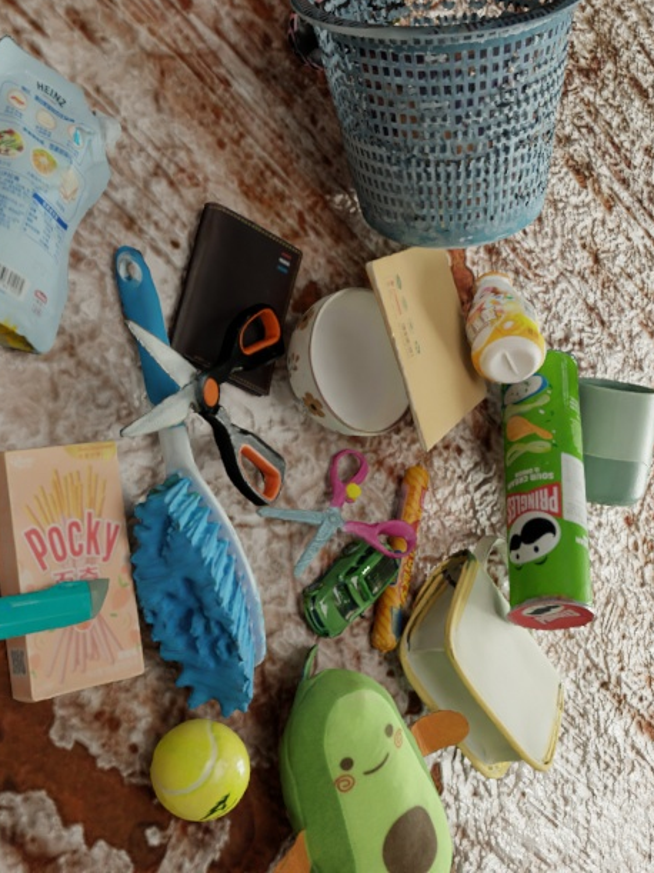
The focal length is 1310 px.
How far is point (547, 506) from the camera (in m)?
1.076
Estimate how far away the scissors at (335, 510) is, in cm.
99.8
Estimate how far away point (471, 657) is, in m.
1.062
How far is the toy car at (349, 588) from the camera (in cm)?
100.4
